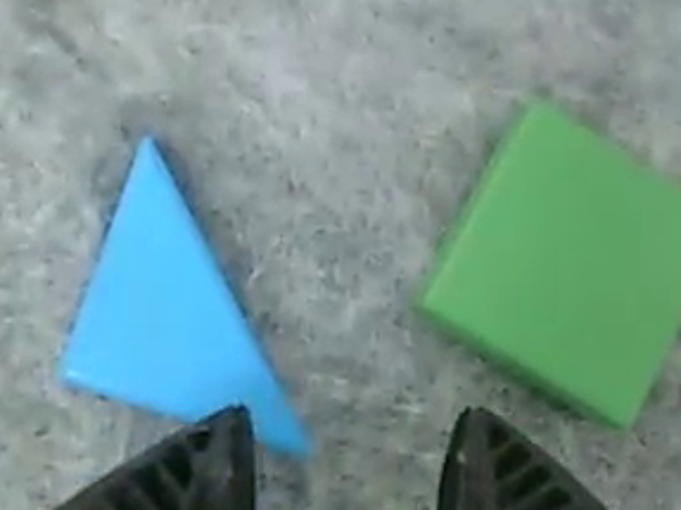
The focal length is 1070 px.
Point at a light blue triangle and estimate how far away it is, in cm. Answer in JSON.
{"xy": [167, 309], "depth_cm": 14.2}
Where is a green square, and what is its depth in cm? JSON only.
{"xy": [573, 264], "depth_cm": 15.3}
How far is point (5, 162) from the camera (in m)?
0.15
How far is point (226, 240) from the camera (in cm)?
15.2
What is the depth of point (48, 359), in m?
0.14
